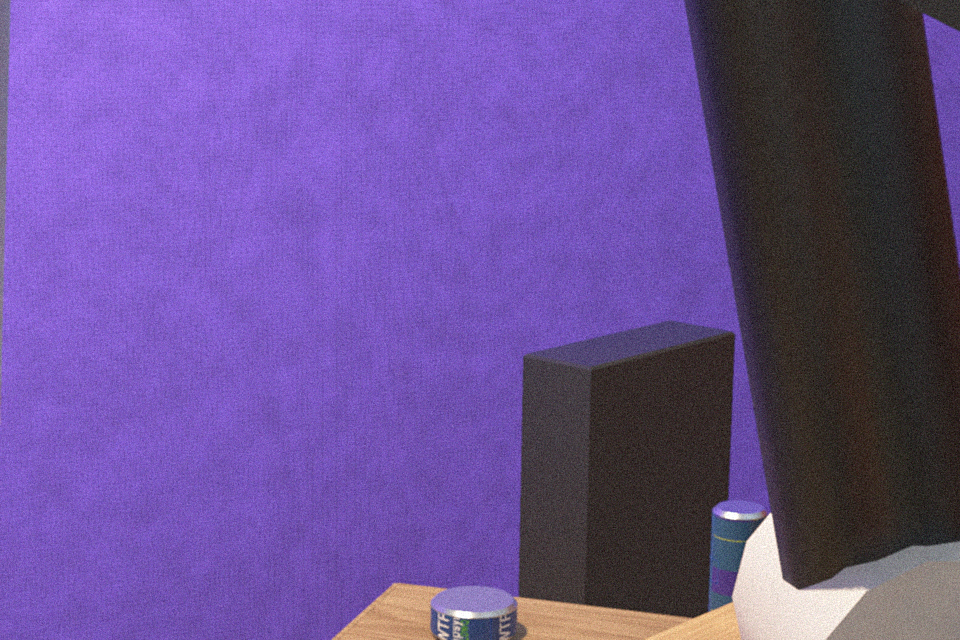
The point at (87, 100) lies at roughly 10ft from the camera.
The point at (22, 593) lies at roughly 10ft from the camera.
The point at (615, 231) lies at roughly 11ft from the camera.
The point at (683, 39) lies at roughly 11ft from the camera.
